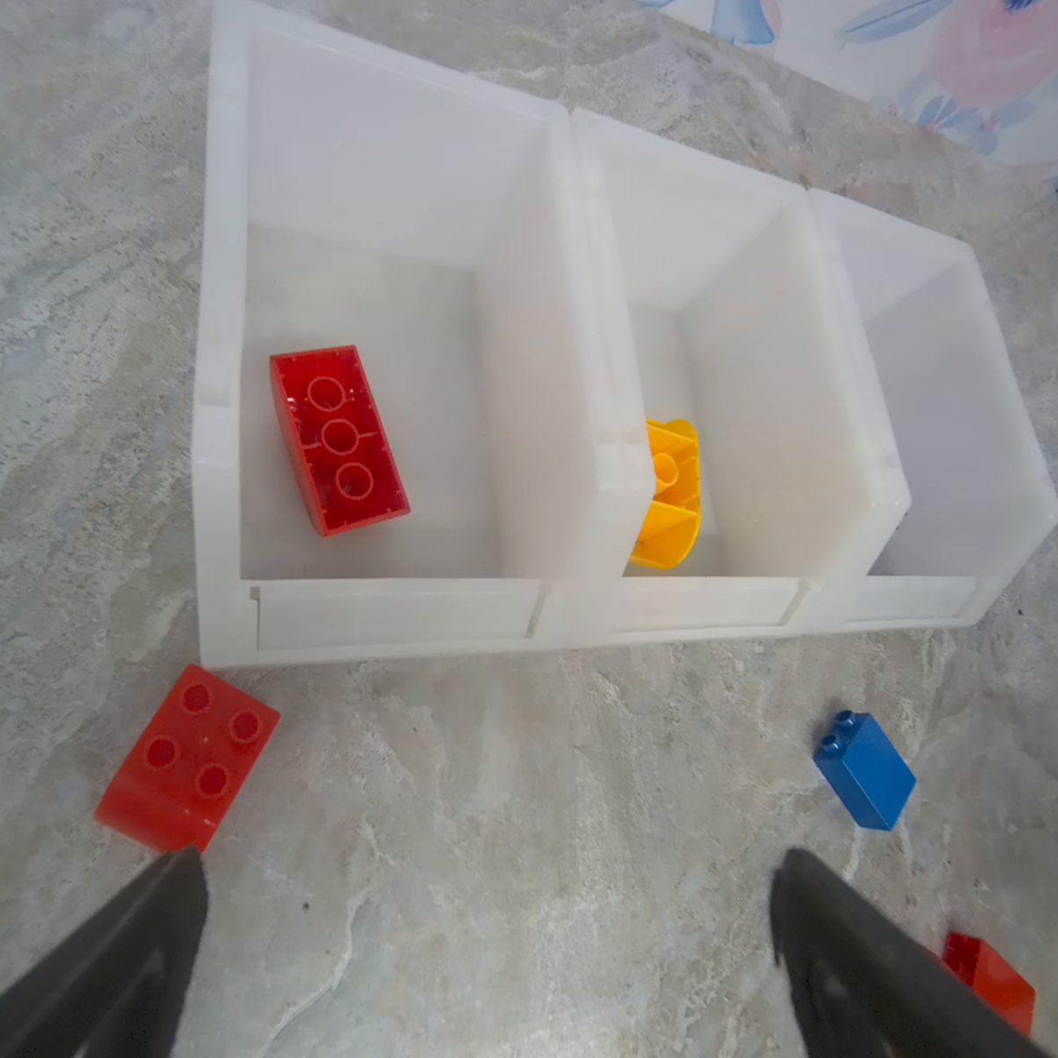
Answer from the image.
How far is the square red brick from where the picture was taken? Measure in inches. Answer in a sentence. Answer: The depth of the square red brick is 7 inches.
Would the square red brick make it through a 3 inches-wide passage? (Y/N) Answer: Y
